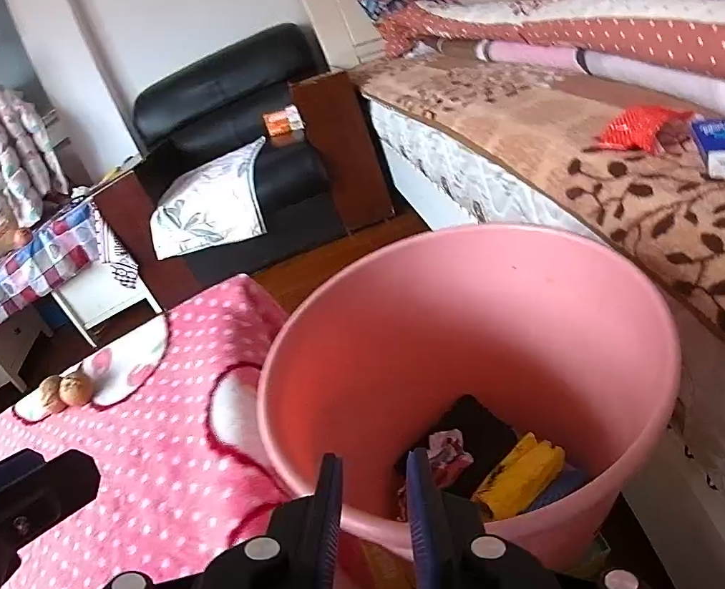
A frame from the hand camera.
Prompt: Which has more distance from the camera: the spot at pixel column 178, row 16 or the spot at pixel column 624, row 472?
Response: I'd go with the spot at pixel column 178, row 16.

Prompt: Range to the spot at pixel column 133, row 253? I need it in millimetres. A rough figure will do.
Response: 1390 mm.

Prompt: Which lies at the greater depth: the spot at pixel column 660, row 189 or the spot at pixel column 318, row 577?
Response: The spot at pixel column 660, row 189 is the farther one.

Prompt: Find the depth of the spot at pixel column 186, row 408. I need it in millimetres. A rough figure will do.
Response: 300 mm.

Prompt: What's the spatial distance between the spot at pixel column 133, row 253 and the spot at pixel column 186, row 408? I need it in millimetres. A rough figure will do.
Response: ~1300 mm

Prompt: Could you work out the distance between the spot at pixel column 178, row 16 and the spot at pixel column 318, row 577? I need it in millimetres. A rough figure will do.
Response: Roughly 2184 mm.

Prompt: does the spot at pixel column 469, row 283 exceed 200 mm in distance from the camera
(Y/N)
Response: Y

